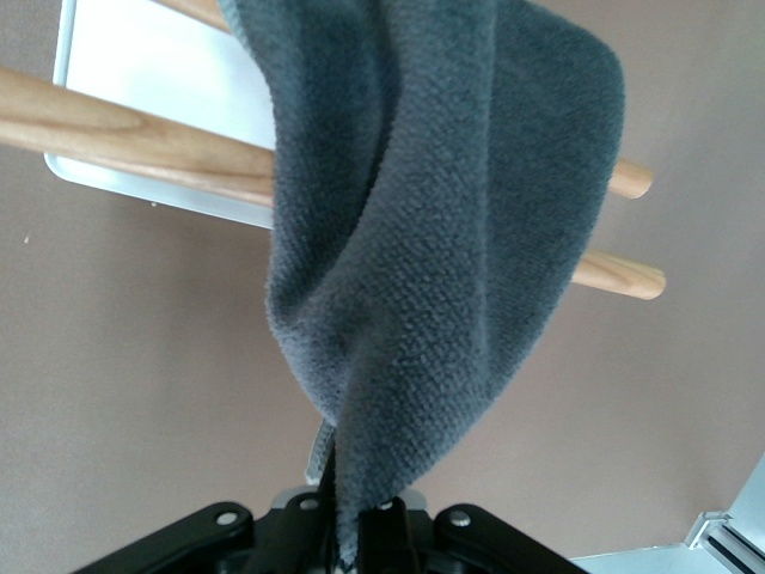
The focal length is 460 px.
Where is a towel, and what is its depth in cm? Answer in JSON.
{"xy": [442, 238], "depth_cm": 10.7}
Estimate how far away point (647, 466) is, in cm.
48.7
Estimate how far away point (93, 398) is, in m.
0.249
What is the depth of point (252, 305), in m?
0.265
